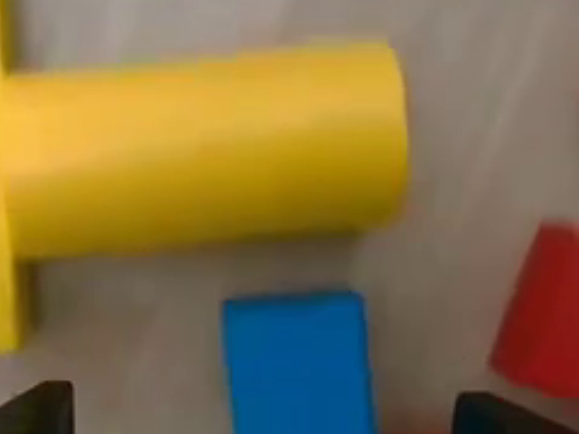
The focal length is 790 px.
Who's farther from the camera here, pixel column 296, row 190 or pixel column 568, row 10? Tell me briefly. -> I'd go with pixel column 568, row 10.
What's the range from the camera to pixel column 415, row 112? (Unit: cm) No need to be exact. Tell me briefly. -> Its depth is about 15 cm.
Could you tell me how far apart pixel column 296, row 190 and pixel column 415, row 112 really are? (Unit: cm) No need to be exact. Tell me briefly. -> It comes to 4 cm.
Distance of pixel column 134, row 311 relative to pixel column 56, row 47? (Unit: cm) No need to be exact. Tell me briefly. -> They're about 5 cm apart.
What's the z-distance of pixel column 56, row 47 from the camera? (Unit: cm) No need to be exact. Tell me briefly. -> Its depth is about 14 cm.
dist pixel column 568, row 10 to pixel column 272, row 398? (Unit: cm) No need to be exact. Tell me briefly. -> I get 9 cm.
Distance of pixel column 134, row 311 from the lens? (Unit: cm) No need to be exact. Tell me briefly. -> Close to 14 cm.
